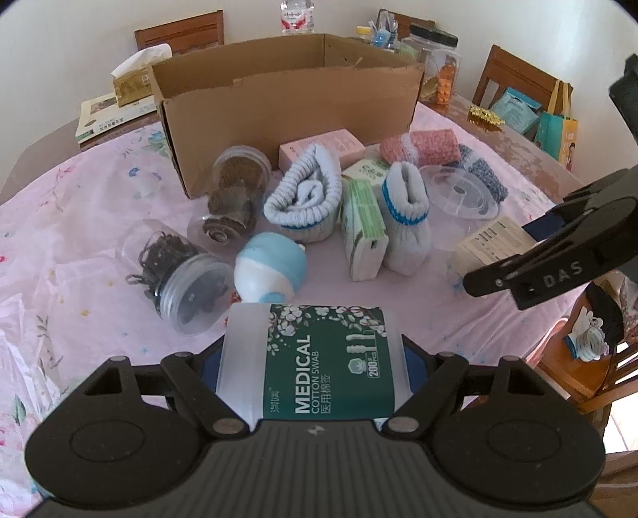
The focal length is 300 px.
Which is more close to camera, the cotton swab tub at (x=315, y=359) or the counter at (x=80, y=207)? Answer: The cotton swab tub.
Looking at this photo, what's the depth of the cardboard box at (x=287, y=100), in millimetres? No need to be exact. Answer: Approx. 236 millimetres.
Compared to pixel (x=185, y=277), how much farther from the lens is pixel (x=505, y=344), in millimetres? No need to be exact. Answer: Approx. 30 millimetres.
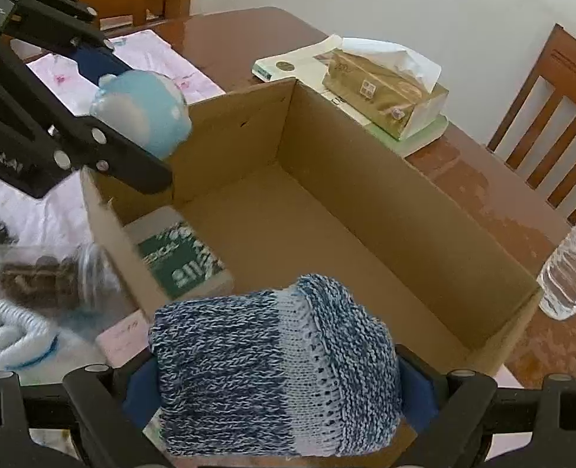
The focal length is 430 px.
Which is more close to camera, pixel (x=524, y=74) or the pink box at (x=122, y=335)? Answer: The pink box at (x=122, y=335).
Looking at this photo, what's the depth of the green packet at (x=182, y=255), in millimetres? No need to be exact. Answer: Approx. 317 millimetres.
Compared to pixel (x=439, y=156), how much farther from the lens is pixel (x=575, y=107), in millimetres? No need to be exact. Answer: Approx. 408 millimetres.
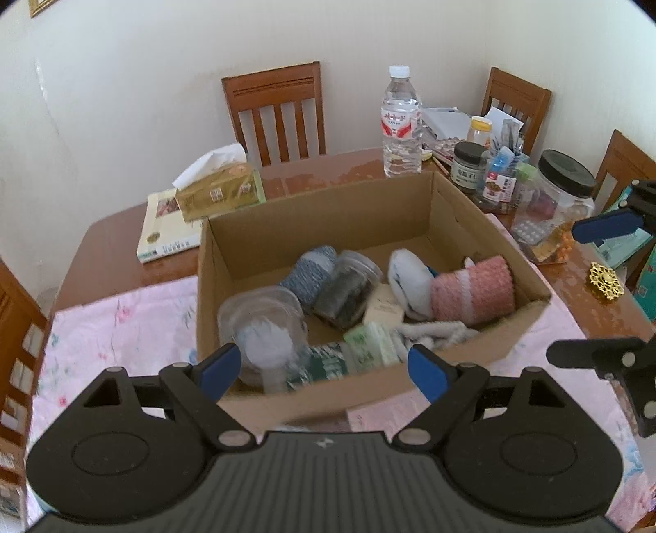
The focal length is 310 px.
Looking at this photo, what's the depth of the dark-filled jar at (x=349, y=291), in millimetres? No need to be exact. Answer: Approx. 305 millimetres.
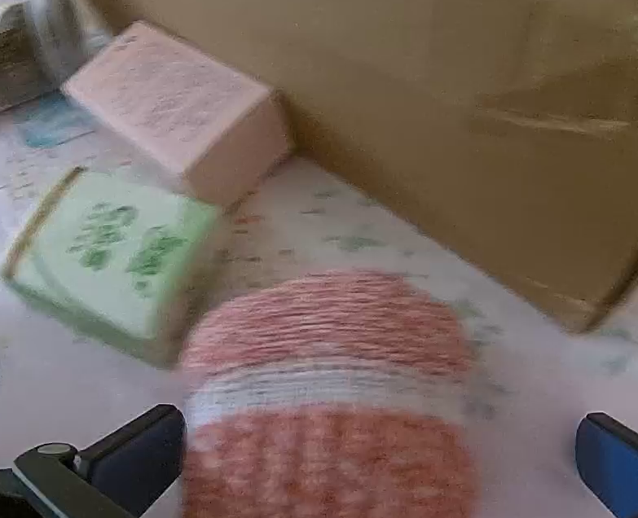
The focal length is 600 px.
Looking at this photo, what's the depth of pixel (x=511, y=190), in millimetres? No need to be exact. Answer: Approx. 133 millimetres.
